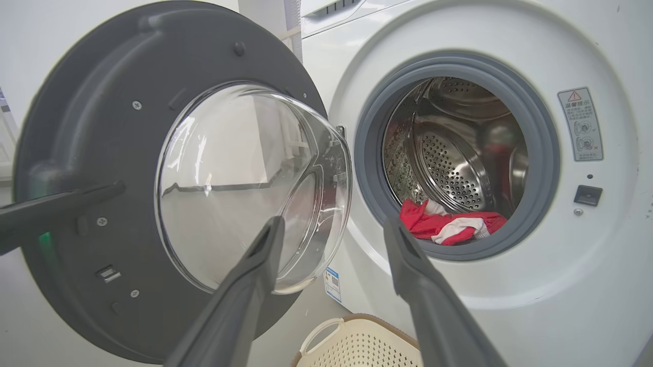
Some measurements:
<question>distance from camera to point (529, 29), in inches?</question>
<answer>Depth: 10.1 inches.</answer>
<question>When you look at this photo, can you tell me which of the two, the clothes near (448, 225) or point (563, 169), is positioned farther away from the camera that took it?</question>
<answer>The clothes near (448, 225), it's more distant.</answer>
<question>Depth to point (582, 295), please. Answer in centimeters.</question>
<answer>I'd say 27.9 centimeters.</answer>
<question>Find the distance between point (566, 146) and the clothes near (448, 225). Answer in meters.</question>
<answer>About 0.206 meters.</answer>
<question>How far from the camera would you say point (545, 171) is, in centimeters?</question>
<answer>Its depth is about 28.7 centimeters.</answer>
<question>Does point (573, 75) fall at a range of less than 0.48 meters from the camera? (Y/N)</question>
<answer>Y</answer>
